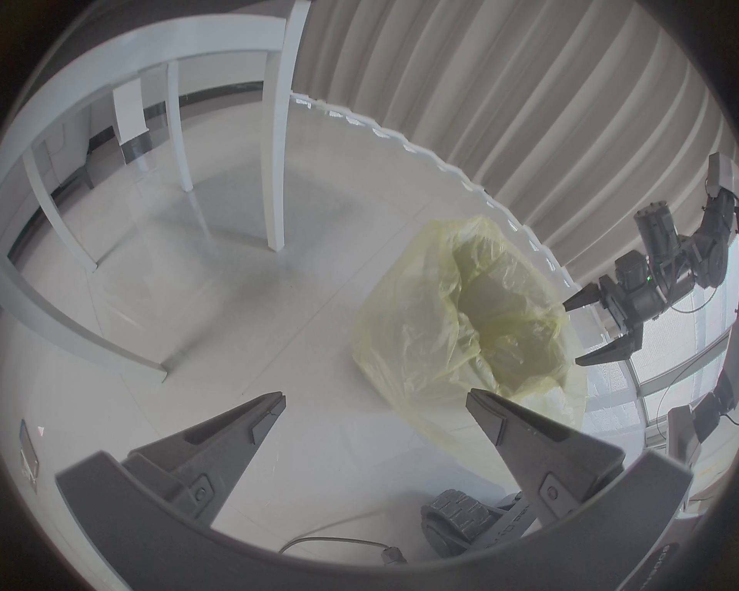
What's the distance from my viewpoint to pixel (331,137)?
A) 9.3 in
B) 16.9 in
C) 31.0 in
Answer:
C
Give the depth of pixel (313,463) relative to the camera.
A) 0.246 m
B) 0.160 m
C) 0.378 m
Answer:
A
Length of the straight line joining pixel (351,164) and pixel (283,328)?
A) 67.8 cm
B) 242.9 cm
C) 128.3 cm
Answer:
A
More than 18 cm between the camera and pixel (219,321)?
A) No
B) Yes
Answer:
B
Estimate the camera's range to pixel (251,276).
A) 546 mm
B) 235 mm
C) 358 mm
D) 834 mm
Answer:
C
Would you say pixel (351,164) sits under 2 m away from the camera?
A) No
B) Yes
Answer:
B
